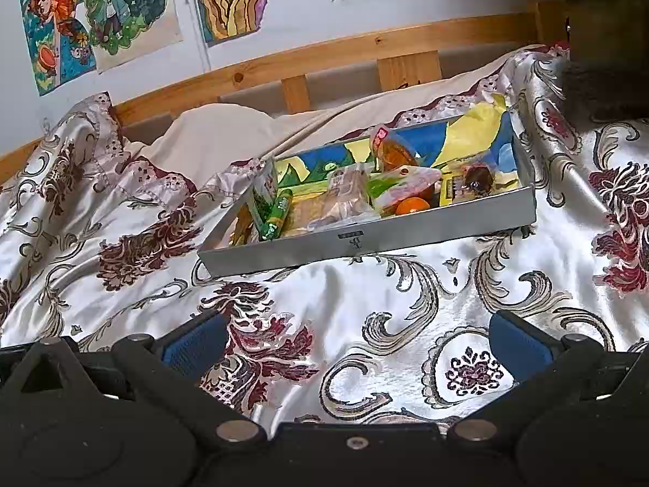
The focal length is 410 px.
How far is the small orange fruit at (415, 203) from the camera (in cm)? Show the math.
True span ≈ 3.1 cm
Opposite edges: (396, 208), (428, 201)
Span in pixels = √((428 - 396)² + (208 - 201)²) = 33 px
Depth = focal length × true span / span in pixels = 410 × 3.1 / 33 = 38.5 cm
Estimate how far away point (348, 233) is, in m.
0.370
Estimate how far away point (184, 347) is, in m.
0.100
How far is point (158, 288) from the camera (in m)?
0.423
